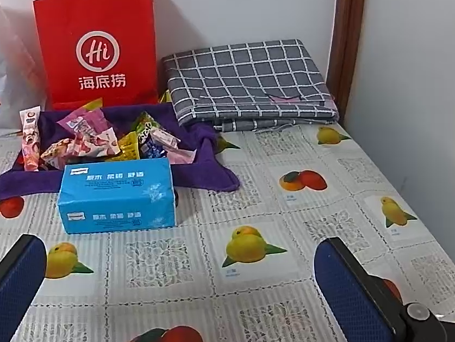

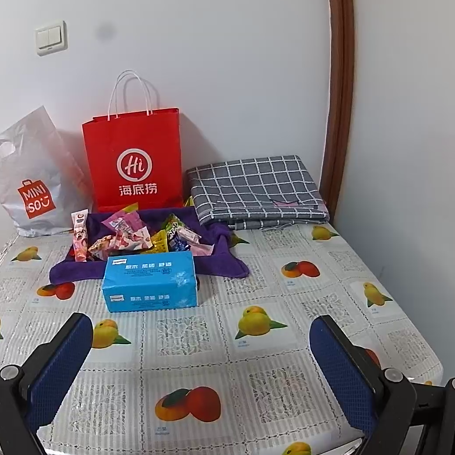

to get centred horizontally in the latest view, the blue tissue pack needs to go right.
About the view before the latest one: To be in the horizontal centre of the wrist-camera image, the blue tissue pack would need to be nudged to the right.
